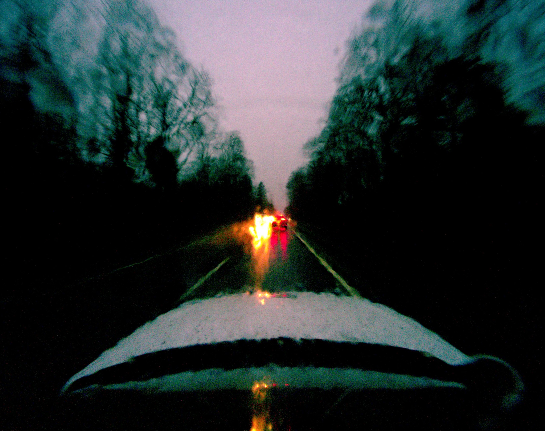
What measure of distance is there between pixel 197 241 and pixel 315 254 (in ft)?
27.5

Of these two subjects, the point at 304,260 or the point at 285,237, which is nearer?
the point at 304,260

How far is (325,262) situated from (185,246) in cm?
802

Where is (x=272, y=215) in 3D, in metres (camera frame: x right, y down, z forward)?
(-0.35, 0.09, 21.14)

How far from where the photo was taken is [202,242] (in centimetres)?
1322

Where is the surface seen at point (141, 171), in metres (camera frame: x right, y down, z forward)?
(-10.62, -3.34, 16.03)

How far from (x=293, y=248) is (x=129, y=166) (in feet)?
48.4

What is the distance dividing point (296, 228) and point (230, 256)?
1426 cm

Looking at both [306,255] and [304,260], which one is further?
[306,255]

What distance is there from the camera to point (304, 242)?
11753mm

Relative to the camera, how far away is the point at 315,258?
24.4 feet

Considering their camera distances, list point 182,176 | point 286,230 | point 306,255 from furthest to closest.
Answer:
point 182,176 > point 286,230 > point 306,255

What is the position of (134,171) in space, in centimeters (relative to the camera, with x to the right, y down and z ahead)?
(-1121, -333, 1605)

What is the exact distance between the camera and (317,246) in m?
9.99

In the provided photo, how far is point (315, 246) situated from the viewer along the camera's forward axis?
10032 millimetres

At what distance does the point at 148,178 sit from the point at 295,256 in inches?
745

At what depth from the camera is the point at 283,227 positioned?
833 inches

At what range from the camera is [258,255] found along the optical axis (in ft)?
25.5

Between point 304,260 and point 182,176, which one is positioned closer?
point 304,260

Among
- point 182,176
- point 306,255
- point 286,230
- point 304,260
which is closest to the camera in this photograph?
point 304,260

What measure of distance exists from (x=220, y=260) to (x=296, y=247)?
392 centimetres

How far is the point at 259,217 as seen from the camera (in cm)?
4371

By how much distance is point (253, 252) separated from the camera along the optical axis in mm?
8406
